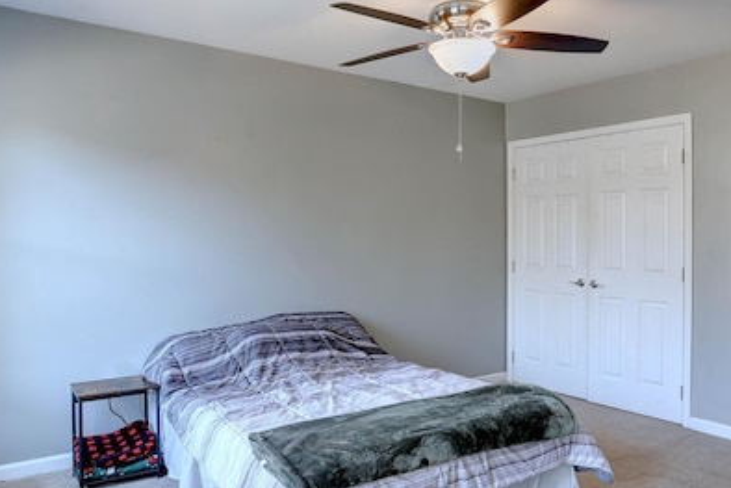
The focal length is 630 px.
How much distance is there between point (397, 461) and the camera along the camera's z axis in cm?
223

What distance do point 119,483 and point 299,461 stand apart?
5.21 ft

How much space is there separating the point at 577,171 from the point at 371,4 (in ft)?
7.58

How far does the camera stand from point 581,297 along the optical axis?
4659mm

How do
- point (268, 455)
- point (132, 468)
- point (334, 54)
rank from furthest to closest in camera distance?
point (334, 54), point (132, 468), point (268, 455)

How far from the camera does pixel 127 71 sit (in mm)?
3601

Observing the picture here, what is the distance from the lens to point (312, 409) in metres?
2.76

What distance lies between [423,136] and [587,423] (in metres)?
2.38

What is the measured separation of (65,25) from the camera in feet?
11.3

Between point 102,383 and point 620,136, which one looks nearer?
point 102,383

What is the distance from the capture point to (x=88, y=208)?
349cm

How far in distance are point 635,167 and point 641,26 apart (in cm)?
124

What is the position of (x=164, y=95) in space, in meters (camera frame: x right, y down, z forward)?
(-1.16, -0.86, 3.71)

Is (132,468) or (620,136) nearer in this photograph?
(132,468)

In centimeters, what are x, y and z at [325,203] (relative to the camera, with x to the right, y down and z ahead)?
(-26, -28, 430)

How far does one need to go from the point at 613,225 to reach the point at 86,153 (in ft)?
11.3

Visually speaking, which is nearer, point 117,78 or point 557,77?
point 117,78

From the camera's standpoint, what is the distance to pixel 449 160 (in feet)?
16.1

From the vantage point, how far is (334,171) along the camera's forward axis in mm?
4343

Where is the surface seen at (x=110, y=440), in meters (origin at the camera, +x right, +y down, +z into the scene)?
(-1.34, 1.04, 3.40)

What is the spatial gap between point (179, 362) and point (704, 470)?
113 inches

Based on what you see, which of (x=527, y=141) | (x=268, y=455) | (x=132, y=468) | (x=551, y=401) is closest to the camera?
(x=268, y=455)

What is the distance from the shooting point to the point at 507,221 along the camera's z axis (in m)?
5.21
